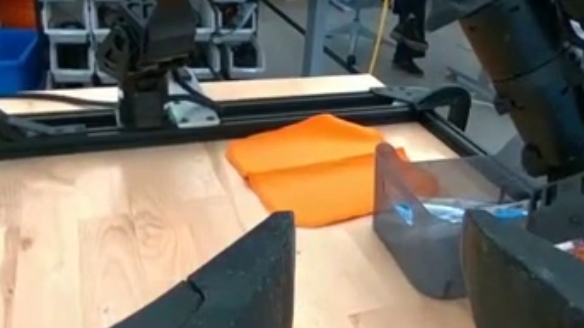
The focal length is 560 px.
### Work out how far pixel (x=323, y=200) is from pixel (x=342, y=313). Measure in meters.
roughly 0.156 meters

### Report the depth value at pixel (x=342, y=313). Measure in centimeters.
roughly 43.9 centimeters

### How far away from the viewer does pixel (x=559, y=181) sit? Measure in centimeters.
roughly 33.6 centimeters

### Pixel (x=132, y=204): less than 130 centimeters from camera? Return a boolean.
true

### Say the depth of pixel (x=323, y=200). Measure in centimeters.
roughly 57.3 centimeters

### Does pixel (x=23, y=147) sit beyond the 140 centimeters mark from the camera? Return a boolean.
false

